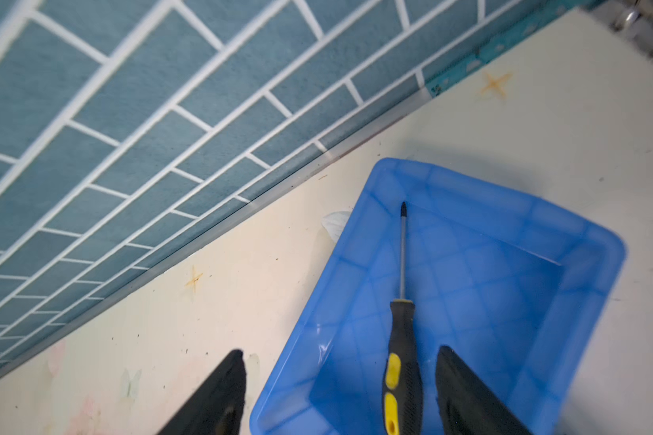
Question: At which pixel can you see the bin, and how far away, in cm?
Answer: <504, 280>, 19cm

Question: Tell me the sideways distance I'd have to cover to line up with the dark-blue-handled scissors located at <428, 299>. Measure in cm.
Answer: I'd need a view that shows the dark-blue-handled scissors, and this one doesn't.

